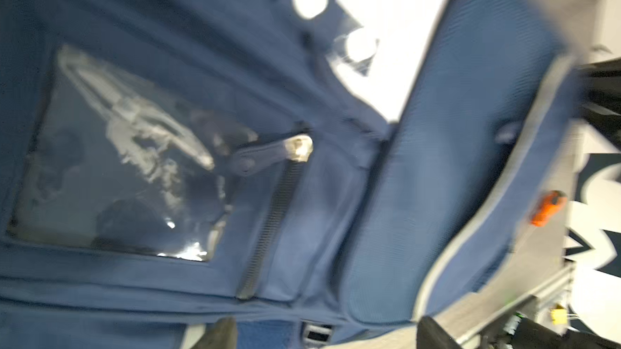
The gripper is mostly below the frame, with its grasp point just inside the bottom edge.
Range to the small strap buckle near <316, 333>? Report lengths in meters. Digits only.
Answer: 0.204
